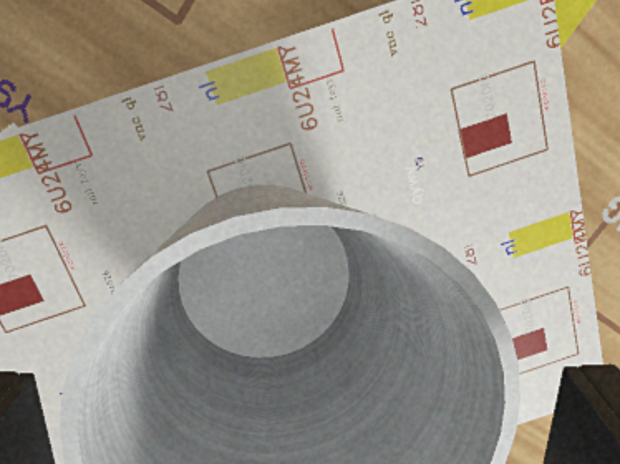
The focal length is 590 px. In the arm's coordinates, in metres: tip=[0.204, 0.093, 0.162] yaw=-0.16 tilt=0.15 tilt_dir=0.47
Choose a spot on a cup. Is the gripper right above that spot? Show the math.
Cup: pixel (289, 391)
Where the gripper would land: (258, 251)
Offset right in the image ≈ 0.007 m
Offset up in the image ≈ -0.039 m
Image right, in the arm's axes = (cos(yaw), sin(yaw)) = (cos(-0.16), sin(-0.16)) = (0.987, -0.159)
Image up, in the arm's axes = (-sin(yaw), cos(yaw)) = (0.159, 0.987)
Move = offset right × image right + offset up × image up = 0.007 × (0.987, -0.159) + (-0.039) × (0.159, 0.987) = (0.001, -0.040) m
Goal = tip + move = (0.204, 0.093) + (0.001, -0.040) = (0.205, 0.053) m
Distance to move = √(0.001² + (-0.040)²) = 0.040 m
Lined up (within 0.02 m)? 0.040 ≥ 0.02, so no
